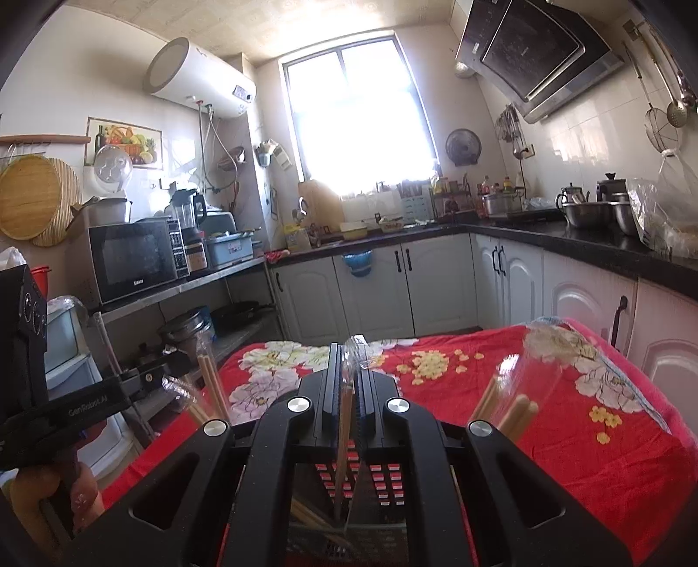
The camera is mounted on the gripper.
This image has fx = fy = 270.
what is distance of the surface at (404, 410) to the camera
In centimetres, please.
7.5 centimeters
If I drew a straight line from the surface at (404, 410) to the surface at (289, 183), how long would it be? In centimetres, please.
224.2 centimeters
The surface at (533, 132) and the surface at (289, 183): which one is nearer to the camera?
the surface at (533, 132)
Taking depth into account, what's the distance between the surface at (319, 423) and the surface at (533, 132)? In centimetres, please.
183.1 centimeters
